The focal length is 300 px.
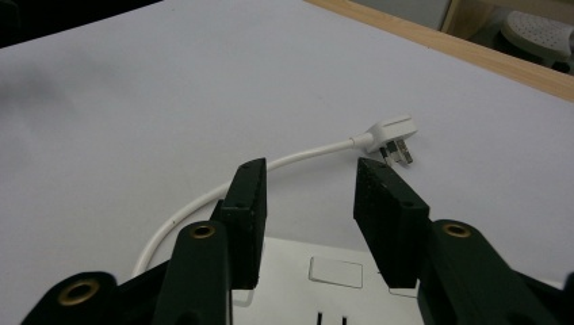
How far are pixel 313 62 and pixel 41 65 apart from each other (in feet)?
1.136

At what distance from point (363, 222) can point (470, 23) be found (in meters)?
1.789

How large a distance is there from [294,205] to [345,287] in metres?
0.078

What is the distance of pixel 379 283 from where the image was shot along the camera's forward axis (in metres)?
0.160

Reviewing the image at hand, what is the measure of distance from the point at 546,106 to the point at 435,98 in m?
0.106

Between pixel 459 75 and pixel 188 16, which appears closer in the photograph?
pixel 459 75

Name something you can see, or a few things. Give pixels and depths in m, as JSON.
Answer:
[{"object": "plug", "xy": [394, 132], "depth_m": 0.228}, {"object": "block", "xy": [335, 271], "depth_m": 0.165}]

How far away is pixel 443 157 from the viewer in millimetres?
251

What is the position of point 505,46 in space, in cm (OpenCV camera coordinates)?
(113.1, -59.7, 150.7)

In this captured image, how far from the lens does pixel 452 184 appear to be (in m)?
0.232

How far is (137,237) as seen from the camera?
210 millimetres

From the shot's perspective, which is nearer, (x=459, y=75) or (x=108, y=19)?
(x=459, y=75)

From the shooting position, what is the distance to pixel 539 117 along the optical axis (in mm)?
282

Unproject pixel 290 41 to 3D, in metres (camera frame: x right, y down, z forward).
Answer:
(0.005, -0.162, 0.394)

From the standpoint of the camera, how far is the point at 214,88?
0.328 meters

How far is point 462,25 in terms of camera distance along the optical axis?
139.6 centimetres

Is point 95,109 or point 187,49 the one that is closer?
point 95,109

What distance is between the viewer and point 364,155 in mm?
256
